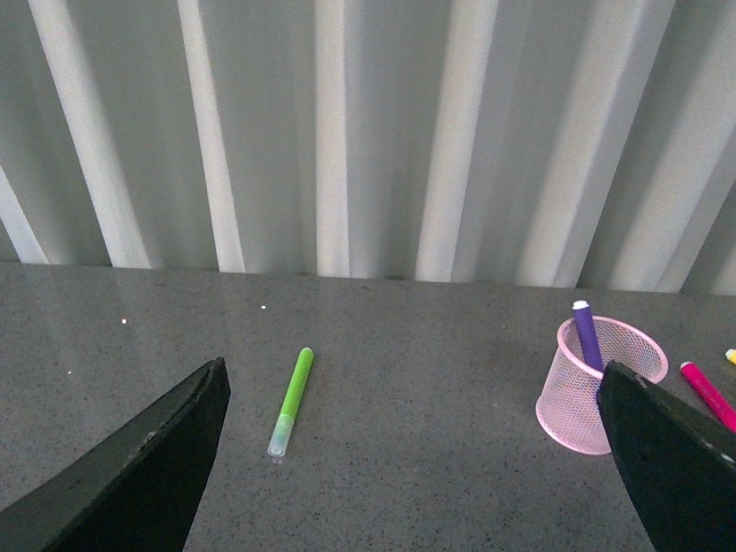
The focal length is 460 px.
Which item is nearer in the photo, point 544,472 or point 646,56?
point 544,472

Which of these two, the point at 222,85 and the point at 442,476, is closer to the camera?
the point at 442,476

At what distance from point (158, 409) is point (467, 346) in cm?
49.4

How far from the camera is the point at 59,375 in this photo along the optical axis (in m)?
0.472

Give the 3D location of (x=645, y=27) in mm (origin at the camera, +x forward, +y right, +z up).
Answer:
(486, 297, 274)

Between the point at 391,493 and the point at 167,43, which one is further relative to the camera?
the point at 167,43

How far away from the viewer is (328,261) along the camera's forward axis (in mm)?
665

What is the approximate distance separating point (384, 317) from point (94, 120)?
422 mm

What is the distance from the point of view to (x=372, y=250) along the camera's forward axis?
66.3 centimetres

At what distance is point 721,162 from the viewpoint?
558 mm

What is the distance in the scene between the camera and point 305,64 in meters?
0.540

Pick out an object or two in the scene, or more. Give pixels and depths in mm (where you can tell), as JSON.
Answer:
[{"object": "lime-green marker", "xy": [293, 398], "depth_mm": 443}, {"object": "pink pen", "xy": [710, 395], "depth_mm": 483}, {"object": "purple pen", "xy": [587, 334], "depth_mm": 417}, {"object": "pink cup", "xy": [593, 385]}]

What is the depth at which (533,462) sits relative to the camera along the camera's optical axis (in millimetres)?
408

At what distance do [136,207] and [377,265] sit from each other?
13.47 inches

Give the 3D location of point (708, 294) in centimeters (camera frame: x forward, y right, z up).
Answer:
(68.5, 51.5, -1.8)

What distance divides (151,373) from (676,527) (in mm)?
495

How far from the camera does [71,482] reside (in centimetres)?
6.4

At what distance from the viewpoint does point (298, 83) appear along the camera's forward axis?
1.832 ft
